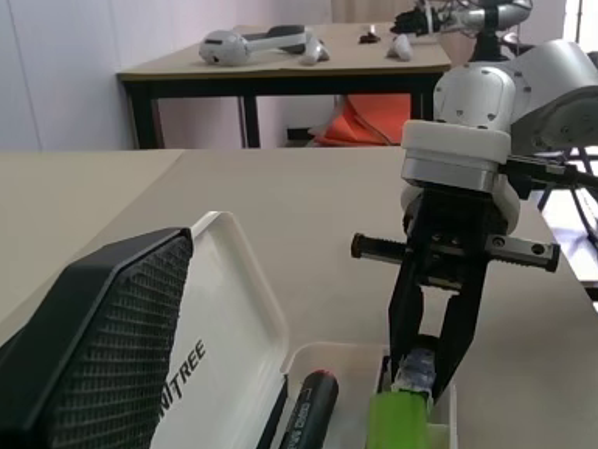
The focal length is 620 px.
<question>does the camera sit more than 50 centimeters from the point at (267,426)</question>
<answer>No</answer>
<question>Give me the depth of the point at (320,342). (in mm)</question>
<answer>About 364 millimeters</answer>
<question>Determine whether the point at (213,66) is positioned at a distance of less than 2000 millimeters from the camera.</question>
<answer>Yes</answer>
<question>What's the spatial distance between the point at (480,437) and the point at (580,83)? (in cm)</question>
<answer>About 19.3 centimeters</answer>
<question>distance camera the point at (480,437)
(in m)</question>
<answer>About 0.281 meters</answer>
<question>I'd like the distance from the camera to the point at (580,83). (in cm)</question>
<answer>About 31.9 centimeters</answer>
